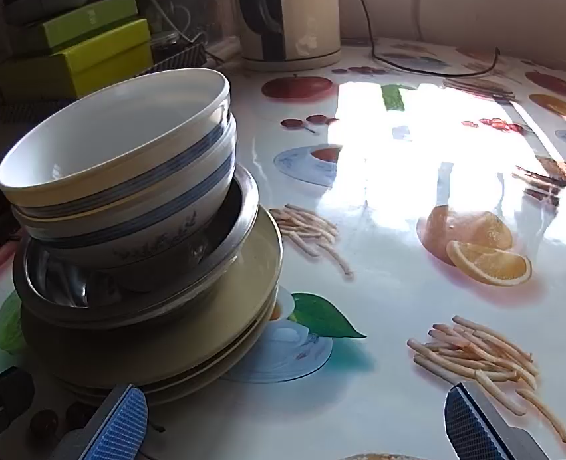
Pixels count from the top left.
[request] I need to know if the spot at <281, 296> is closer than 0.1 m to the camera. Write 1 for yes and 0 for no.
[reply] 0
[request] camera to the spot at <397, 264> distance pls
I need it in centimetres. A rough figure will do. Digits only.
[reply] 23
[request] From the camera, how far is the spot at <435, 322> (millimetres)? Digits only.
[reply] 196
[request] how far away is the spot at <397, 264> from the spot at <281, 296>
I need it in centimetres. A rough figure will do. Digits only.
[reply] 7
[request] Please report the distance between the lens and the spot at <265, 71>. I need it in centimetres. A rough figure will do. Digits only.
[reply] 53
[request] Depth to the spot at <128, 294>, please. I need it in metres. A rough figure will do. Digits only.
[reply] 0.17
